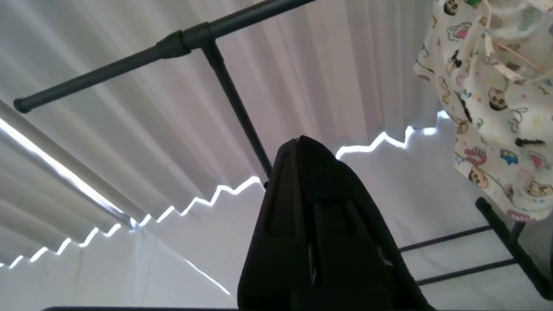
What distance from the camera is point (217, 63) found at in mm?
455

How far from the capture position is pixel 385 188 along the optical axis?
1.414 m

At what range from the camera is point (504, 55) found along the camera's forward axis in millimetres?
519

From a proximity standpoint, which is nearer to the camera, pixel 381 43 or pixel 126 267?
pixel 381 43

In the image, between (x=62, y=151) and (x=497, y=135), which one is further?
(x=62, y=151)

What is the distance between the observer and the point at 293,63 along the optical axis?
1.192 metres

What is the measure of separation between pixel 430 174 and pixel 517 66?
38.02 inches

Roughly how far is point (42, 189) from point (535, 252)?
7.364 ft

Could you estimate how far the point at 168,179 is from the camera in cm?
157.6

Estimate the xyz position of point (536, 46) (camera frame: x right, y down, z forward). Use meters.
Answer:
(0.442, -0.186, 0.485)

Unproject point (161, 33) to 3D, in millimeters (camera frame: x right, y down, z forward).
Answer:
(-418, -444, 1022)

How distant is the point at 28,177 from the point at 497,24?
190.7cm

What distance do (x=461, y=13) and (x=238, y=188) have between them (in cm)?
136.0

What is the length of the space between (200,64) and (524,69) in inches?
39.45

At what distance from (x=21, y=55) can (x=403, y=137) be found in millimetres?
1714

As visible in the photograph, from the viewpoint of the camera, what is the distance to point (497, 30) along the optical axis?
1.673 feet

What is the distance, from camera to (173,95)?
3.995ft

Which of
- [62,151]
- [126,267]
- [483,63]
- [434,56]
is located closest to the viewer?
[483,63]

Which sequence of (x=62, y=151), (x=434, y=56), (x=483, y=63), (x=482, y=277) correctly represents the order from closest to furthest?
1. (x=483, y=63)
2. (x=434, y=56)
3. (x=482, y=277)
4. (x=62, y=151)

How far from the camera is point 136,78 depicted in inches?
44.90

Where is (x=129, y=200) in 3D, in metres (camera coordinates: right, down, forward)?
(-0.861, 0.262, 1.643)

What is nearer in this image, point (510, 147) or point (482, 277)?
point (510, 147)

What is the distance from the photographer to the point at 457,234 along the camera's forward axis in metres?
1.185
